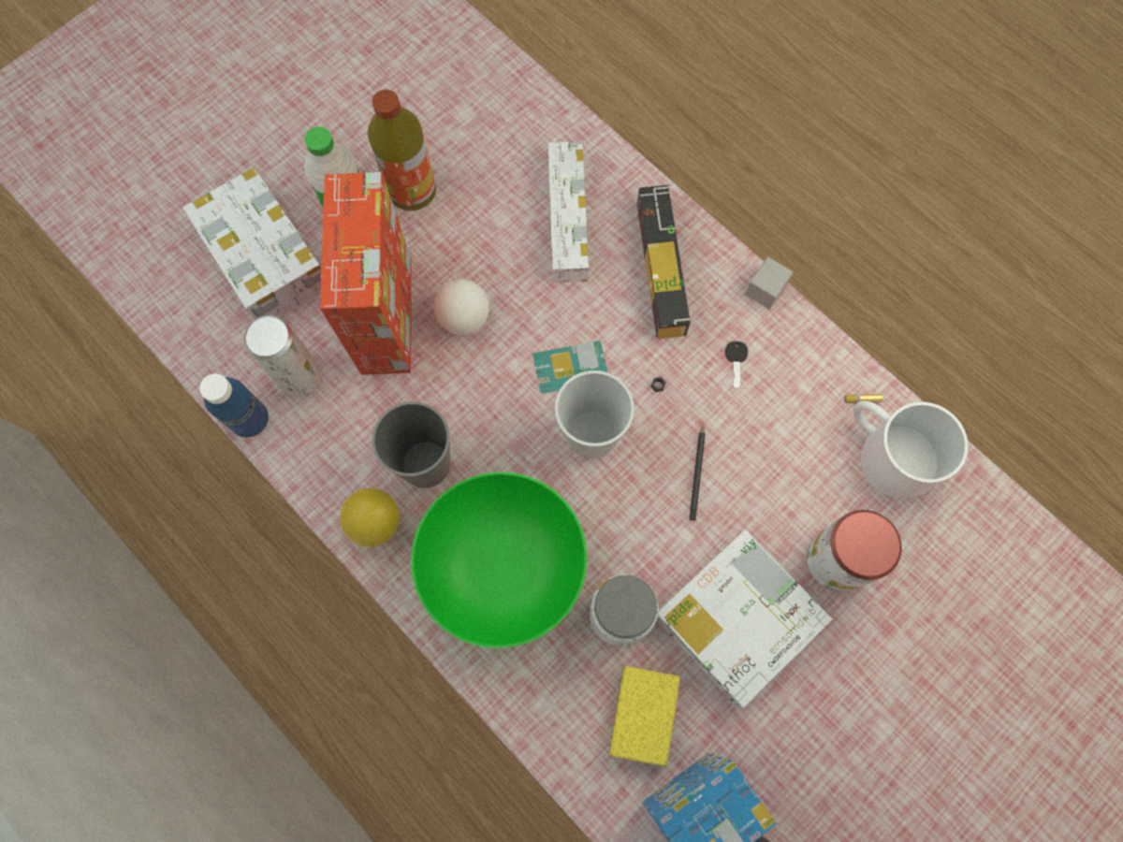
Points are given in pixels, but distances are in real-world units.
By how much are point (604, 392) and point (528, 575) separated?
226 mm

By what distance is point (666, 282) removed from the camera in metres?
1.135

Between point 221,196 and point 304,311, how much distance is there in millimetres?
169

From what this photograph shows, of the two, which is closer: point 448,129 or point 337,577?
point 448,129

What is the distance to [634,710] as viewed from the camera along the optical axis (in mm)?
1010

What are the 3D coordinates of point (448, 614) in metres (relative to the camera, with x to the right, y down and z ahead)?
(-0.123, 0.212, 1.031)

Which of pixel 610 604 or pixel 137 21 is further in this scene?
pixel 137 21

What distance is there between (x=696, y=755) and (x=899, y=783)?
218 mm

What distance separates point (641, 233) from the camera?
1196 mm

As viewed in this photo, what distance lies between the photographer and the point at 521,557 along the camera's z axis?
1.079m

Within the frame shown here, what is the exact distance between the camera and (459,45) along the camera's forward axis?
1288 millimetres

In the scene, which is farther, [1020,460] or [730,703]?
[1020,460]

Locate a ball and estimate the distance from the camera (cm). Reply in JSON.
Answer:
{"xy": [370, 517], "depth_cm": 103.2}

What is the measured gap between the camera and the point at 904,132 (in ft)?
6.955

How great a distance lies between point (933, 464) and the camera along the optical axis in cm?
110.8

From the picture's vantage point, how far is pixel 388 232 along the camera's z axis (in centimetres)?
103.4

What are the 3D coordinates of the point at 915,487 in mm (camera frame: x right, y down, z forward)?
(394, 74, 1046)

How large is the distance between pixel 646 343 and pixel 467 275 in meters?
0.242
